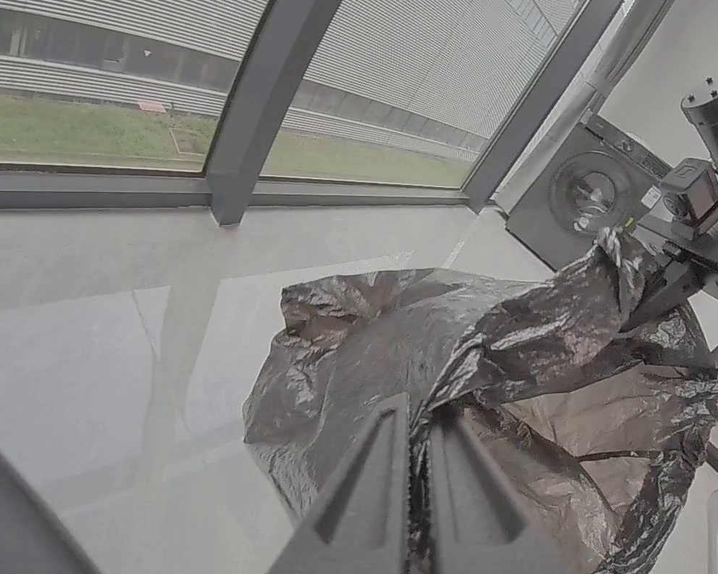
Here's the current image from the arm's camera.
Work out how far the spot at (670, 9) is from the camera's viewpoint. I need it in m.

Maybe 1.284m.

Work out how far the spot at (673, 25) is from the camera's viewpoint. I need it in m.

Maybe 1.309m.

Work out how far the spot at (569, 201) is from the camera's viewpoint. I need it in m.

Maybe 1.787m.

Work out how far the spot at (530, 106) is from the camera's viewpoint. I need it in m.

Maybe 1.648m.

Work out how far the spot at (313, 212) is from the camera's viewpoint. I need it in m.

Maybe 1.242m.

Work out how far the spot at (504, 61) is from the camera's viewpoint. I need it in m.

Maybe 1.341m.

